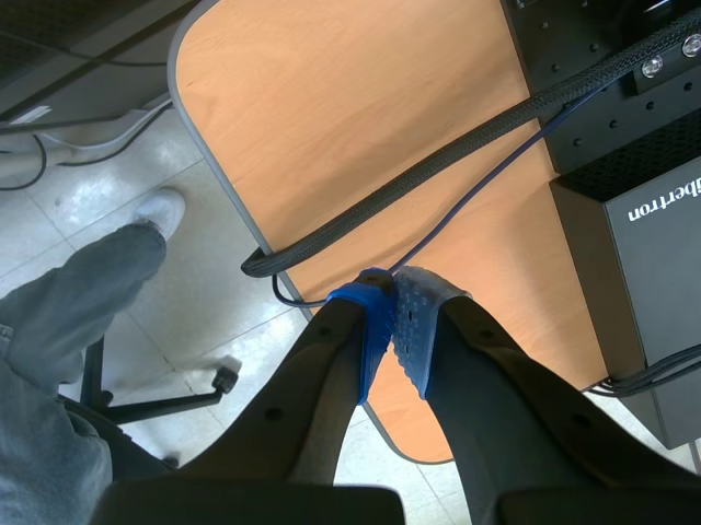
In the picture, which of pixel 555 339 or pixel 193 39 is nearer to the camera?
pixel 193 39

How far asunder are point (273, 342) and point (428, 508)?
0.784 metres

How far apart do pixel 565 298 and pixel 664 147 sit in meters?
0.147

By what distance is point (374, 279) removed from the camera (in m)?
0.124

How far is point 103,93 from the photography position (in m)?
0.663

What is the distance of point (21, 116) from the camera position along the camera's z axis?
56.4 centimetres

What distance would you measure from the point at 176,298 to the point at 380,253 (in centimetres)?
91.4

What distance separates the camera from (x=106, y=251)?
820mm

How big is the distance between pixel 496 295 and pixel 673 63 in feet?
0.711

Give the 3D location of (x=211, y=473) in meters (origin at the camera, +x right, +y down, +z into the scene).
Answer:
(-0.020, 0.028, 0.059)

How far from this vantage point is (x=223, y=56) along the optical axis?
0.987 feet

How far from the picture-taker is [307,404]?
0.072m

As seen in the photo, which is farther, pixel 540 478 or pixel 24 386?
pixel 24 386

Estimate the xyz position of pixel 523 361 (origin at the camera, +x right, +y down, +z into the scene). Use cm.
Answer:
(3.2, 1.7, 8.2)

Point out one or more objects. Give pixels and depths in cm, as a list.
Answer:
- black box [646, 219]: 28.9 cm

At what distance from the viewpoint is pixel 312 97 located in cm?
31.6

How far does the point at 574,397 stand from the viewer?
7.2 cm

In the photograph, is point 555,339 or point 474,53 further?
point 555,339
